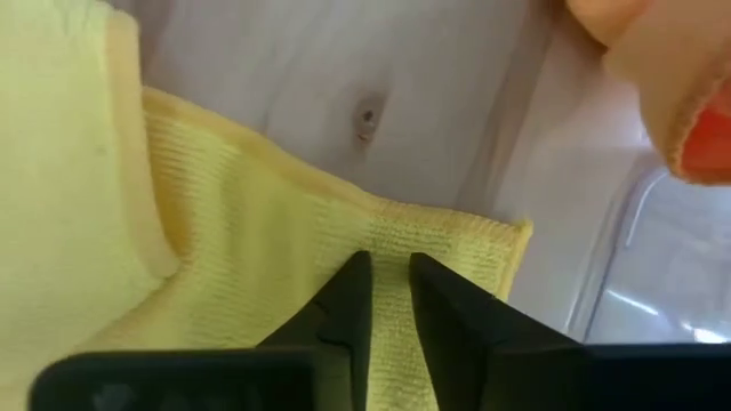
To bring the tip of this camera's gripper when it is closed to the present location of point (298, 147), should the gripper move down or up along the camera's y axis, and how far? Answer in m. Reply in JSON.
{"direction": "up", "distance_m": 0.035}

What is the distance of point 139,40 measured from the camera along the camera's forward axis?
0.318 feet

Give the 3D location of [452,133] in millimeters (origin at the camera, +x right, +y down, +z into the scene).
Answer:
(27, -22, 112)

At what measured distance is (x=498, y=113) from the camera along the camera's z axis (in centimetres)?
11.4

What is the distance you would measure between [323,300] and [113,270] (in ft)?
0.176

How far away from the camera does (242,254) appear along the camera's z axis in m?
0.098

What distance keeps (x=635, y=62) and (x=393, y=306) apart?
94mm

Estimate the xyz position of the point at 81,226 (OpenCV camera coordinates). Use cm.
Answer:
(-6.5, 0.5, 8.5)

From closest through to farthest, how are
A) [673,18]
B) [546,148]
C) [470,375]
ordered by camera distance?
[470,375] < [673,18] < [546,148]

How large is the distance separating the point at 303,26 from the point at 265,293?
0.244 ft

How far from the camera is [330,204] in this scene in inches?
3.91

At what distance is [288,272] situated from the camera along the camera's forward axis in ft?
0.327

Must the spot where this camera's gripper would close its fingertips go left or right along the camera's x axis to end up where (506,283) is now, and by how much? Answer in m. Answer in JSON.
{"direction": "right", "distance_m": 0.033}

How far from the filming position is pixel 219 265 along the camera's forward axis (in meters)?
0.097

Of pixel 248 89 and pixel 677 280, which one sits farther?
pixel 677 280

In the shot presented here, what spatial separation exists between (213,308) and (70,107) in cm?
5.7

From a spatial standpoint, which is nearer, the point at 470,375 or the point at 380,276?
the point at 470,375

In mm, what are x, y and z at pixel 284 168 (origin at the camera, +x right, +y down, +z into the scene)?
(-21, -10, 98)

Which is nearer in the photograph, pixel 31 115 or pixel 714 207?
pixel 31 115

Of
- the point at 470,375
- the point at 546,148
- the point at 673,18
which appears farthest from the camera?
the point at 546,148

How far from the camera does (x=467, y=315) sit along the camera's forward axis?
6.9cm

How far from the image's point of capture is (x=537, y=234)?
11.7cm

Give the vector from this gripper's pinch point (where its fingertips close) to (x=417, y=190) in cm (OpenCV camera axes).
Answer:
(0.5, -2.3, 0.1)

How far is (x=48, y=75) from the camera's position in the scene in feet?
0.261

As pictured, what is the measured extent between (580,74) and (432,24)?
51 millimetres

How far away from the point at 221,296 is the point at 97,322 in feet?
0.096

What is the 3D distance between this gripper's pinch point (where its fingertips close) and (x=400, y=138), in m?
0.038
